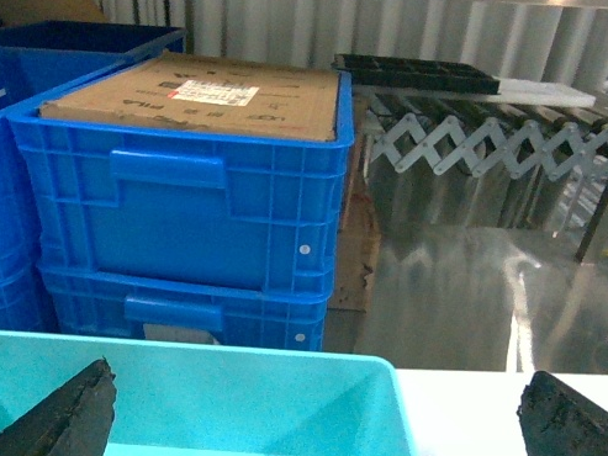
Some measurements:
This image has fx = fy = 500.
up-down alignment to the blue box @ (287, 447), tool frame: 25 centimetres down.
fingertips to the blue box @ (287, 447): 31 centimetres.
